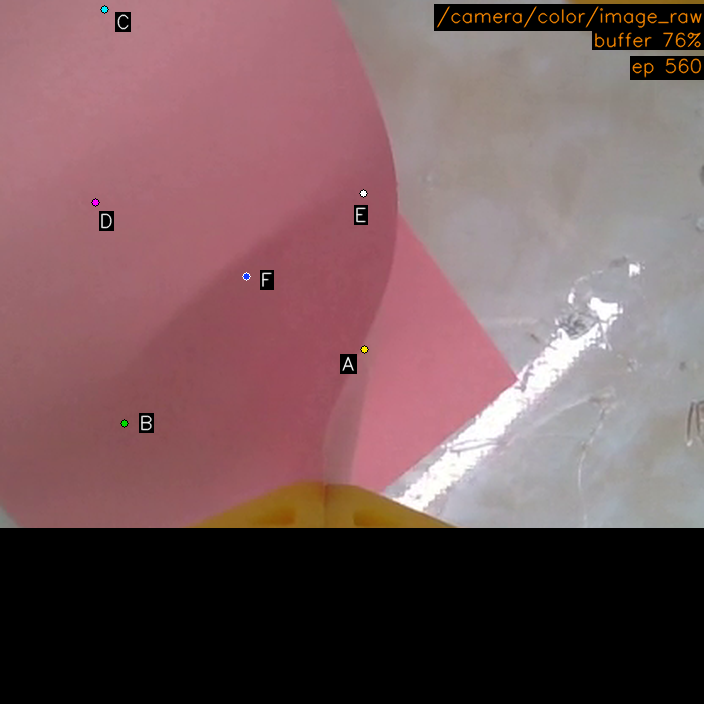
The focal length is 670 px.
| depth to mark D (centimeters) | 13 |
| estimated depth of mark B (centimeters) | 13 |
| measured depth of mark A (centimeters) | 14 |
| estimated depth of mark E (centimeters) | 14 |
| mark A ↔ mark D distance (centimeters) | 6 |
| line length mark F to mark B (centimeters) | 4 |
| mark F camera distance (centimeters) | 13 |
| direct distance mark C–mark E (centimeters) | 6 |
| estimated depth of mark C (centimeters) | 12 |
